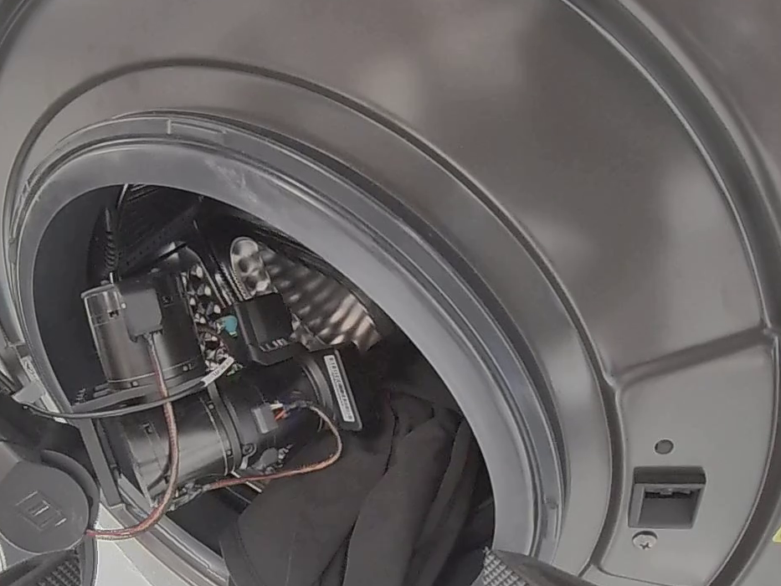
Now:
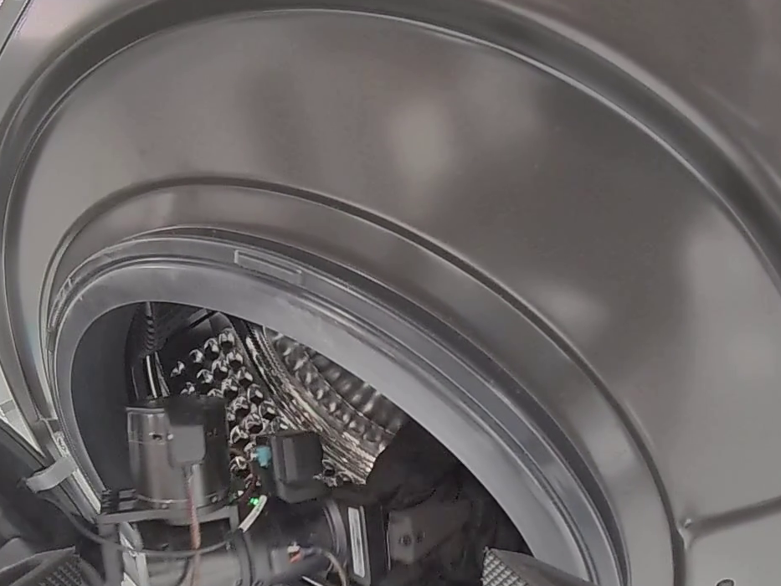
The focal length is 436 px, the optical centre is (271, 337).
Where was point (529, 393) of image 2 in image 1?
[470, 255]
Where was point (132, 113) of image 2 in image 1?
[92, 8]
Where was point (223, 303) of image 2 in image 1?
[178, 187]
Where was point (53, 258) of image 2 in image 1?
[15, 163]
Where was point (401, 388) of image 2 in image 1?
[346, 255]
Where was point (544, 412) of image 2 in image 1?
[486, 275]
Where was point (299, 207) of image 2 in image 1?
[247, 83]
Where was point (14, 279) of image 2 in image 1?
out of view
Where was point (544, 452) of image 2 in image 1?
[488, 318]
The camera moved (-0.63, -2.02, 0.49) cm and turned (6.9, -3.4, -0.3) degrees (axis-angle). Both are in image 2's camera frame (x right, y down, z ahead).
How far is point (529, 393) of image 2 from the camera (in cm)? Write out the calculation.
Match in image 1: (470, 255)
Lens distortion: too large to triangulate
Estimated depth ≈ 9.2 cm
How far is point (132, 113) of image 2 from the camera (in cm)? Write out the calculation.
Match in image 1: (92, 8)
Lens distortion: too large to triangulate
Estimated depth ≈ 11.6 cm
